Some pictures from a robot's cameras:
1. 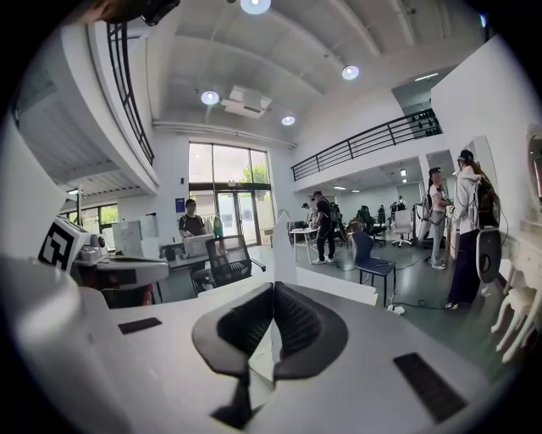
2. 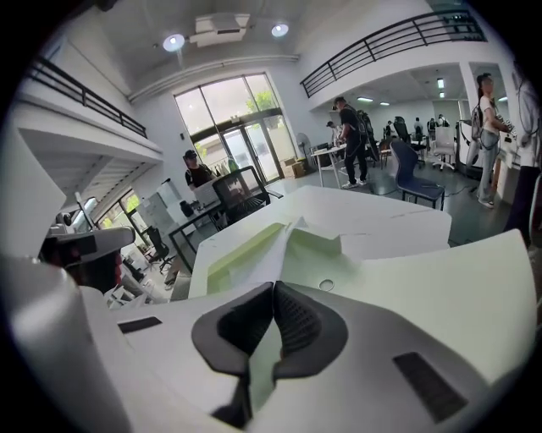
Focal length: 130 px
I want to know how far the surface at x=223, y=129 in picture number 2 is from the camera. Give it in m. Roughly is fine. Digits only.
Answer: 4.1
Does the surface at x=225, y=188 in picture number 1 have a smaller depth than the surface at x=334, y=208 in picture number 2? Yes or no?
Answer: No
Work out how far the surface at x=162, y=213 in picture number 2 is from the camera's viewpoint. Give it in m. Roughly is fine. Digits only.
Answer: 3.5
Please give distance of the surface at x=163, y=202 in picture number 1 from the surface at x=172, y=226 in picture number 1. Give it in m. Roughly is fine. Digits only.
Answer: 0.9
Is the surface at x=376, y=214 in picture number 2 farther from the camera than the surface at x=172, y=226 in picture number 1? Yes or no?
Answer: No
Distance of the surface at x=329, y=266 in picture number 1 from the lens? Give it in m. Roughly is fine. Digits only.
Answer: 2.8
